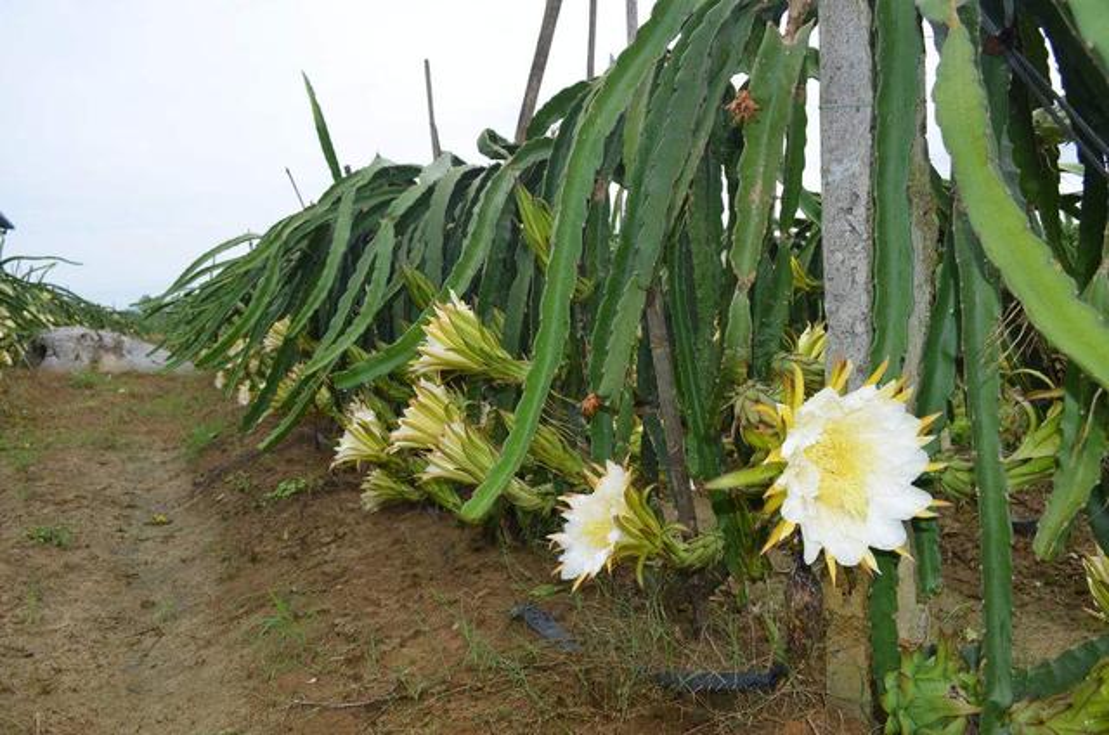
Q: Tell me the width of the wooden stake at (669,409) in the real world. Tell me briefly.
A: The wooden stake at (669,409): about 4 centimeters.
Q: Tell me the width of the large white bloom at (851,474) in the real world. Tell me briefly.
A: The large white bloom at (851,474): about 24 centimeters.
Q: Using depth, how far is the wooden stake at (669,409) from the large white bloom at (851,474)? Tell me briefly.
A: roughly 71 centimeters
